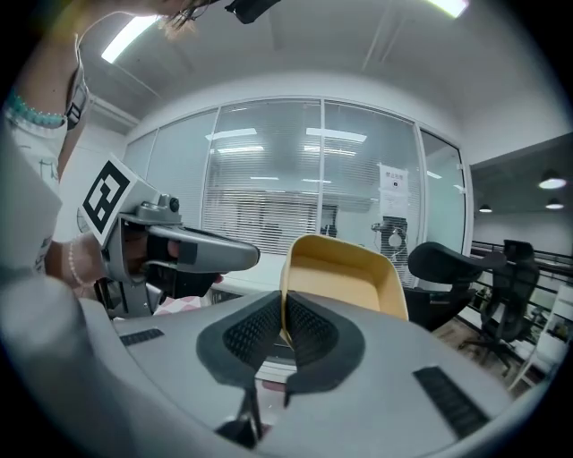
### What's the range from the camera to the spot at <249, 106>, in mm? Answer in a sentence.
Measured from the camera, the spot at <249, 106> is 1084 millimetres away.

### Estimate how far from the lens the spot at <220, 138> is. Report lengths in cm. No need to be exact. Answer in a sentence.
The spot at <220, 138> sits 113 centimetres from the camera.

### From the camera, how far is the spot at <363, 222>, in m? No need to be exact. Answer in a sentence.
The distance from the camera to the spot at <363, 222> is 1.04 metres.

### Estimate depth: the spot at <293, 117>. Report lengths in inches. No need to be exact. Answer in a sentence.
The spot at <293, 117> sits 41 inches from the camera.

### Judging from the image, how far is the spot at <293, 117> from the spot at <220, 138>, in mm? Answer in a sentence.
Going straight from the spot at <293, 117> to the spot at <220, 138> covers 734 millimetres.

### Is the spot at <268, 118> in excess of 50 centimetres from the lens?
yes

